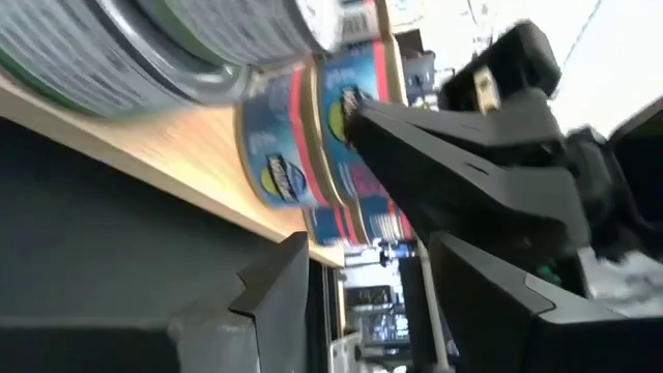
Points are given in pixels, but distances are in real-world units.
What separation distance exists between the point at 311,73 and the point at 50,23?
4.42 inches

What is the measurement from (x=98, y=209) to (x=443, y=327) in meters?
0.684

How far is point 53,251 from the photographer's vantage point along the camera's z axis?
12.5cm

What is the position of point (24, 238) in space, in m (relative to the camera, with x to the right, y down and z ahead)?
(-0.109, 0.017, 0.117)

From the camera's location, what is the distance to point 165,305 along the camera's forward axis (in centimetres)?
17.5

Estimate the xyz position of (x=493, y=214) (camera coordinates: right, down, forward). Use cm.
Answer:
(5.4, 0.8, 11.3)

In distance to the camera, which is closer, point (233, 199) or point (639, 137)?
point (639, 137)

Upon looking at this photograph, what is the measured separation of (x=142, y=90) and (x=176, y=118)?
5.6cm

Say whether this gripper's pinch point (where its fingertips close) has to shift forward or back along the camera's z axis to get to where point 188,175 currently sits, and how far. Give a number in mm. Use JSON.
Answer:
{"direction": "forward", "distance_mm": 24}

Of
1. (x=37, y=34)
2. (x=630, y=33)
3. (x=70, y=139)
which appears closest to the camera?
(x=37, y=34)

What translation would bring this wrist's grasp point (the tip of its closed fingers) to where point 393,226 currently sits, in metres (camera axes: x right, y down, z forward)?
(0.032, 0.007, 0.130)

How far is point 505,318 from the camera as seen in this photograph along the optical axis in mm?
64

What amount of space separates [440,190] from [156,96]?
0.089 metres

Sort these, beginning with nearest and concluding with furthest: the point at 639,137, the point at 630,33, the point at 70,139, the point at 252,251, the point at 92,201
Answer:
the point at 70,139, the point at 639,137, the point at 92,201, the point at 252,251, the point at 630,33

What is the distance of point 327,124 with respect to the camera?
156 mm

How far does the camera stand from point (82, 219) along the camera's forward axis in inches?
5.45

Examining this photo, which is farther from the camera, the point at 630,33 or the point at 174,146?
the point at 630,33

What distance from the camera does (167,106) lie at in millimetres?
86

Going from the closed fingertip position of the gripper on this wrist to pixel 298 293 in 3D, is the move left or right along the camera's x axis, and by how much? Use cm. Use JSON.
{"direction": "left", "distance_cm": 2.0}

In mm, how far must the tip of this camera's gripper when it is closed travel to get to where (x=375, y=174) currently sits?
28

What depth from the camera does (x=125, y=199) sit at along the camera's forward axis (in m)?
0.162

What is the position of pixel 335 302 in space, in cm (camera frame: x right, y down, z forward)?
(0.1, 13.5, 40.5)

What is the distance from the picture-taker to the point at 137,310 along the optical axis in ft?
0.517

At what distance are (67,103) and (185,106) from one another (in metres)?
0.026

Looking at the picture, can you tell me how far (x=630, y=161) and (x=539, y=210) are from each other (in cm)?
5.0

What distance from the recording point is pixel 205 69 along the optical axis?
8.7 cm
